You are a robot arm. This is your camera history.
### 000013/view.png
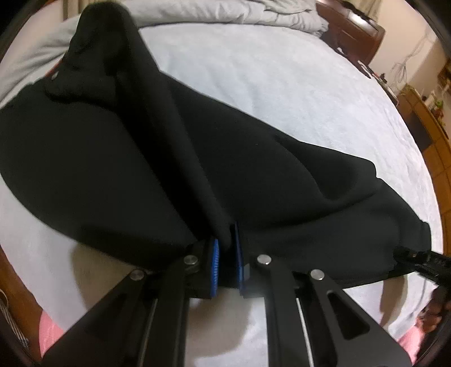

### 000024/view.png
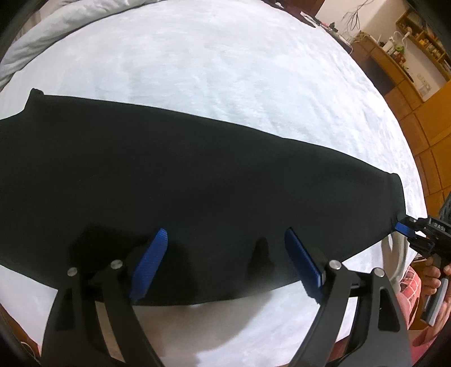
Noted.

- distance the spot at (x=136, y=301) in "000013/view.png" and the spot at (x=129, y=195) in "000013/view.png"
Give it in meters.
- roughly 0.104 metres
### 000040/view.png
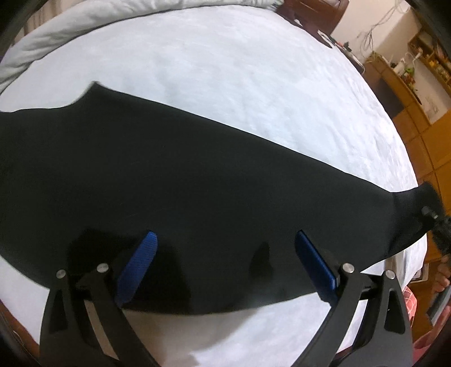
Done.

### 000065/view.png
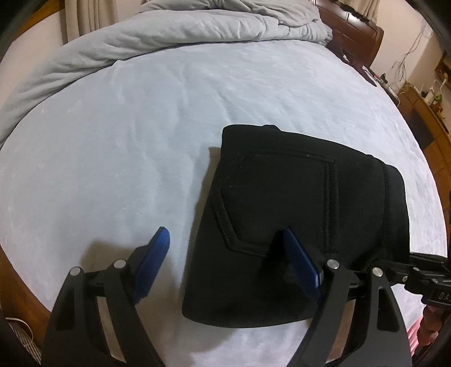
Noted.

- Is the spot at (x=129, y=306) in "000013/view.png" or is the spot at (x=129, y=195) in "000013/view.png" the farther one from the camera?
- That would be the spot at (x=129, y=195) in "000013/view.png".
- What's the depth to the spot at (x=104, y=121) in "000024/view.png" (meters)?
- I'd estimate 0.133 metres.
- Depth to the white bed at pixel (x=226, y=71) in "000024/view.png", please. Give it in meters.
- 0.221 metres, roughly.
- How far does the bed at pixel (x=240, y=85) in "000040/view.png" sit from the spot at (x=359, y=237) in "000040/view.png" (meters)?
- Close to 0.289 metres.
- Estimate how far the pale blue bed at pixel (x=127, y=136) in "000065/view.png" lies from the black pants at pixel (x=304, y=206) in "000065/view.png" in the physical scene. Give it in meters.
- ~0.230 metres
